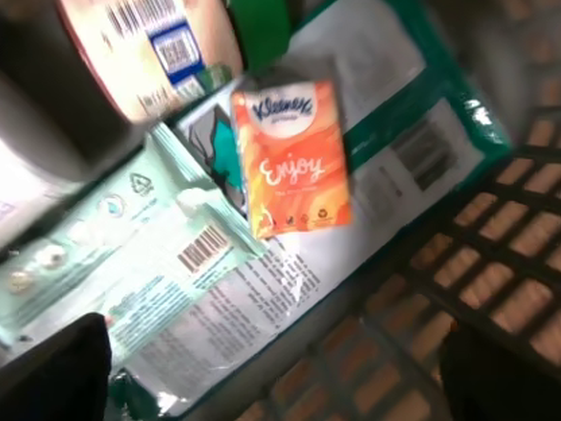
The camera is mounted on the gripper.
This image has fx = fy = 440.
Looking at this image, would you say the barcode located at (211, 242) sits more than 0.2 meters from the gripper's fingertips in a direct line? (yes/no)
No.
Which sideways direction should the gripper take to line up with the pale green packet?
left
